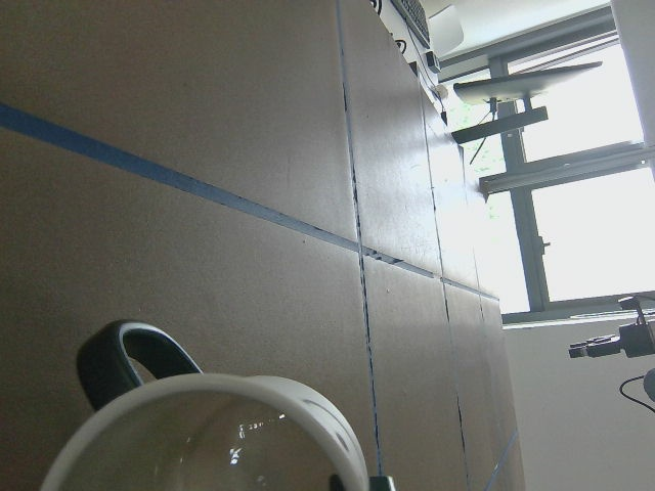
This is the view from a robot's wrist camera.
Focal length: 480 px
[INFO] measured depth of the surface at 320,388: 38.8 centimeters
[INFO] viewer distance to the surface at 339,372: 42.3 centimeters
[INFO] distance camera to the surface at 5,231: 18.3 centimeters
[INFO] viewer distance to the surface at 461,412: 81.9 centimeters
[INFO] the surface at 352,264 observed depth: 48.9 centimeters
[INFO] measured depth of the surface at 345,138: 53.0 centimeters
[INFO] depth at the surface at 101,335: 17.2 centimeters
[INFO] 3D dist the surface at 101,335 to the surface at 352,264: 33.5 centimeters
